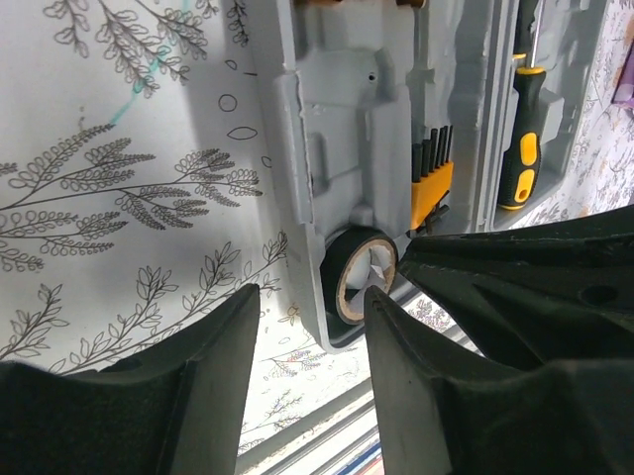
- the screwdriver @ x=522, y=157 offset from fingertips along pointing direction: 10.1 centimetres
- side offset from the gripper to the tool case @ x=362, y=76: 2.0 centimetres to the right
- end effector approach offset of the tool case: 5.8 centimetres
